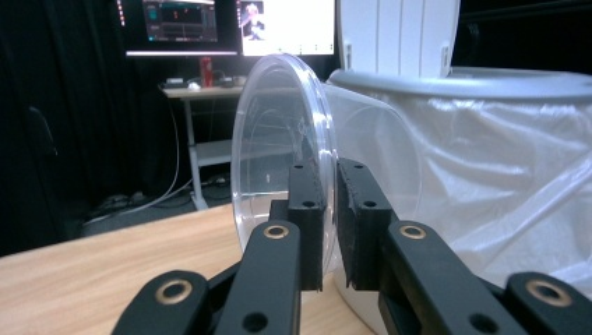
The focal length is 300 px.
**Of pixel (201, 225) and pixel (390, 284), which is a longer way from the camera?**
pixel (201, 225)

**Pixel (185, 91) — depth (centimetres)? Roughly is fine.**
138

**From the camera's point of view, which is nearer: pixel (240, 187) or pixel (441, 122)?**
pixel (441, 122)

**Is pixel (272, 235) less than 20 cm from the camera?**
yes

